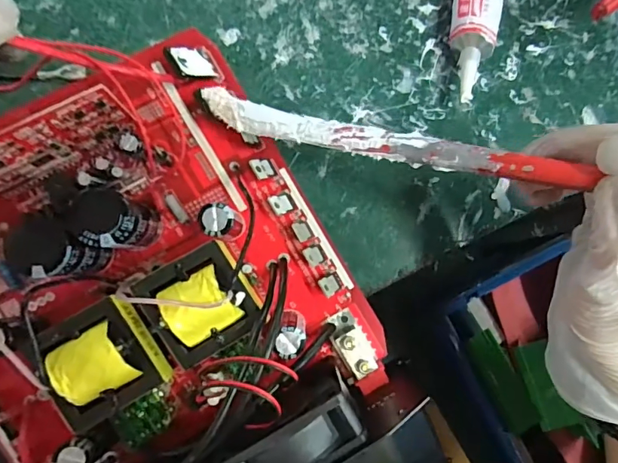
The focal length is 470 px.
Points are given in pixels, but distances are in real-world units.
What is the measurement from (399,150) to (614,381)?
0.509 ft

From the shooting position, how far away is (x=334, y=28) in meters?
0.263

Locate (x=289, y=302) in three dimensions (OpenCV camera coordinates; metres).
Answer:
(-0.008, 0.038, 0.254)

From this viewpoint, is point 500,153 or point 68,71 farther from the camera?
point 68,71

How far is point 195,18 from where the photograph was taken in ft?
0.868

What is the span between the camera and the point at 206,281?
0.223 meters

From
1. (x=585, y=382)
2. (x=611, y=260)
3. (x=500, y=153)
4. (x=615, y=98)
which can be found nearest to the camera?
(x=611, y=260)

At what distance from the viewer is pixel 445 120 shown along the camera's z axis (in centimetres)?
25.9

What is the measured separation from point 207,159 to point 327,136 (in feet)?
0.259

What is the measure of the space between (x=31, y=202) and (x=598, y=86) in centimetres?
31.3

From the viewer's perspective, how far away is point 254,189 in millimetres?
257

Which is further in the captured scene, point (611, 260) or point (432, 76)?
point (432, 76)

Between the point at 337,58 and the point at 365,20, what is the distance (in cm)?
2.6

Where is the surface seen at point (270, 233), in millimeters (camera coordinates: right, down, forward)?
(-18, 1, 256)

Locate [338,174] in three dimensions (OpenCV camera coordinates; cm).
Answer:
(1.8, -3.1, 26.0)

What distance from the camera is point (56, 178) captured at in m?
0.257

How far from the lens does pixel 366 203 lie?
0.259 meters

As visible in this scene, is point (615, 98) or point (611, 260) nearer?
point (611, 260)

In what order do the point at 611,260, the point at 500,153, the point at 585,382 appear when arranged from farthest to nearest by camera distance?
the point at 585,382
the point at 500,153
the point at 611,260

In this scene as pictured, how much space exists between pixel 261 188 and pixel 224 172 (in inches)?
0.79

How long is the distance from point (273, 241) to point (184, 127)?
2.85 inches

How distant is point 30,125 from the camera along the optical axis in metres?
0.224

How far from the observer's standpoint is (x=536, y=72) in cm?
25.7
